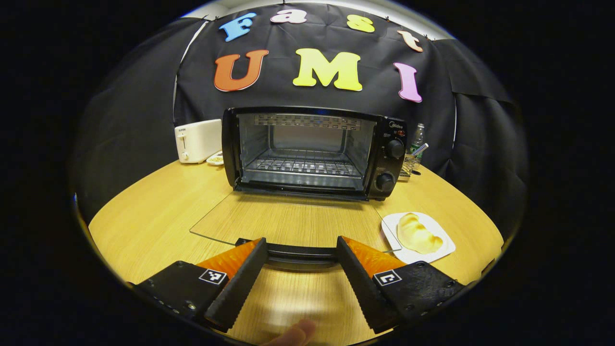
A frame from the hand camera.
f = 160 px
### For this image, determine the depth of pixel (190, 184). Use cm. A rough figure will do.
30 centimeters.

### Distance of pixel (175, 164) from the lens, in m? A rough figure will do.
0.41 meters.

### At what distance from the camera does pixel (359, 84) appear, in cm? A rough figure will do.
56 centimeters.

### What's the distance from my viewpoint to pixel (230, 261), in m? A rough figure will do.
0.09 meters.

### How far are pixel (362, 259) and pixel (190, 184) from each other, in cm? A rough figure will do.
39 centimeters.

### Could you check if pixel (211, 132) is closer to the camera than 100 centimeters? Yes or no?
Yes.

